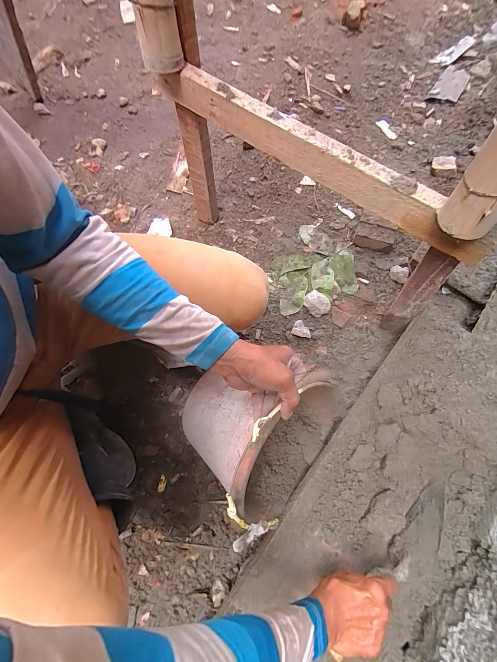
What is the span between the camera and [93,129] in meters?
1.00

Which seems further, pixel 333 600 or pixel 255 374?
pixel 333 600

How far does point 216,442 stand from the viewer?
17.01 inches

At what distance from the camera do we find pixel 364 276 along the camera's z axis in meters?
0.73

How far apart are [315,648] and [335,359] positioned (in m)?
0.47

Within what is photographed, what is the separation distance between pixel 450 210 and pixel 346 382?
0.39 metres

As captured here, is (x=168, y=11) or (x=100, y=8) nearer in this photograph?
(x=168, y=11)

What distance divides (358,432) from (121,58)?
57.56 inches

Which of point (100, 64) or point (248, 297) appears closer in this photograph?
point (248, 297)

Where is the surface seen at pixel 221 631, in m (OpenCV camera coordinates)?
(-0.026, 0.315, 0.292)

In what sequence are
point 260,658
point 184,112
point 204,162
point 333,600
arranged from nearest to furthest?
point 260,658 → point 333,600 → point 184,112 → point 204,162

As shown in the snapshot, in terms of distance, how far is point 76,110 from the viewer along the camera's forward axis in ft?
3.40

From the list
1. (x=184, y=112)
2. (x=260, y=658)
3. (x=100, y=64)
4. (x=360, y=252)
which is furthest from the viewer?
(x=100, y=64)

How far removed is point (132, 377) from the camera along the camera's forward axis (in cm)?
70.1

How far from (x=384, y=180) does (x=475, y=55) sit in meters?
1.23

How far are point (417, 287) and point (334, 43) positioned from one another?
3.590 feet

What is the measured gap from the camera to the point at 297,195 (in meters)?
0.84

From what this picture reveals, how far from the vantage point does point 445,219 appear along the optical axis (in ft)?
1.15

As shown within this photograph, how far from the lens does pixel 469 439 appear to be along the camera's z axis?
19.69 inches

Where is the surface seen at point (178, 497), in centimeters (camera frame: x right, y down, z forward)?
(-14.7, 36.1, 62.0)

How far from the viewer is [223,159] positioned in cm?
91.4

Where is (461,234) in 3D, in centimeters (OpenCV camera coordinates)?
(26.6, -11.8, 34.1)

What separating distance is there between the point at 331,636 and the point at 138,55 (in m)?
1.67
